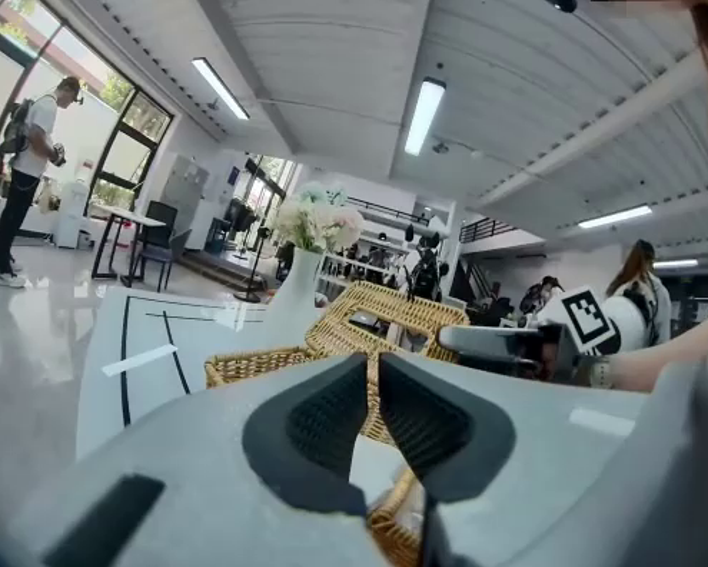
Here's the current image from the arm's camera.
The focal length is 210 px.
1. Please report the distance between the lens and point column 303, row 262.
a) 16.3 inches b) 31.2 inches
a
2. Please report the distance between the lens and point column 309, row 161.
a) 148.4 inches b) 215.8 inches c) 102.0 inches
a
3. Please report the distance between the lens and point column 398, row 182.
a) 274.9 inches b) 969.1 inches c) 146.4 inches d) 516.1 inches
c
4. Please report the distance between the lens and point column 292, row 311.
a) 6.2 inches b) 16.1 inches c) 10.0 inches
b
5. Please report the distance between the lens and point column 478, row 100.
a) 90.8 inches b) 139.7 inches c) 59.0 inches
c
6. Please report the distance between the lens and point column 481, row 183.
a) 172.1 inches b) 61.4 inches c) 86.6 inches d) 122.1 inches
d
